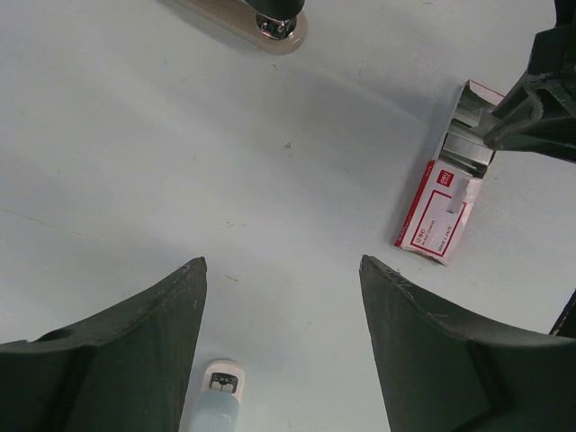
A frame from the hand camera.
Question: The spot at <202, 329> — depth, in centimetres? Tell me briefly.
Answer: The range from the camera to the spot at <202, 329> is 25.1 cm.

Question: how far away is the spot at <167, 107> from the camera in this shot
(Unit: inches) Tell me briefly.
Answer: The distance between the lens and the spot at <167, 107> is 9.7 in.

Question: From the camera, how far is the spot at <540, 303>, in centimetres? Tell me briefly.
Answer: Seen from the camera, the spot at <540, 303> lies at a depth of 26.2 cm.

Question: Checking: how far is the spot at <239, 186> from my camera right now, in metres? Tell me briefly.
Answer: The spot at <239, 186> appears at a camera distance of 0.250 m.

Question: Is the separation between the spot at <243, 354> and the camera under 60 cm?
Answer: Yes

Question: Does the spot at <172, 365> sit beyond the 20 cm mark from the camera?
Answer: No

